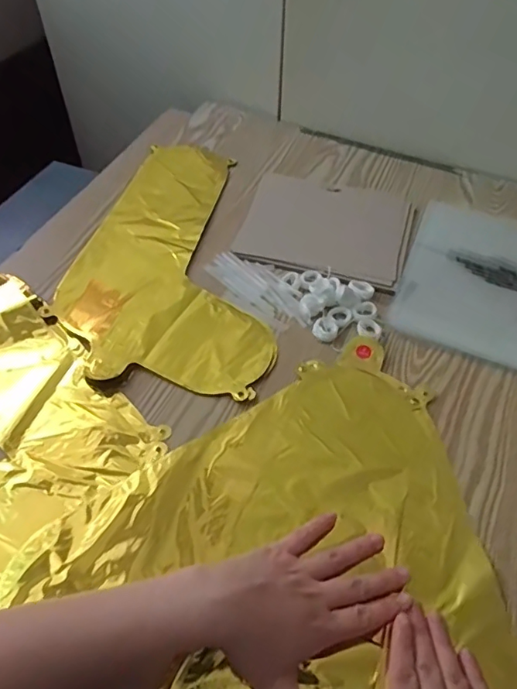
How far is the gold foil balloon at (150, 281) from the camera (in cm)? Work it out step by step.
Edges: (182, 145), (183, 388)
Physical size ≈ 28.8 cm
Size in pixels = √((183 − 182)² + (388 − 145)²) = 243 px
Focal length ≈ 520 px
Depth = focal length × physical size ÷ size in pixels = 520 × 28.8 ÷ 243 = 61.6 cm
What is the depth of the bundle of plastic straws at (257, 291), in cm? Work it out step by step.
Edges: (213, 259), (306, 327)
Physical size ≈ 12.7 cm
Size in pixels = √((306 − 213)² + (327 − 259)²) = 115 px
Depth = focal length × physical size ÷ size in pixels = 520 × 12.7 ÷ 115 = 57.4 cm
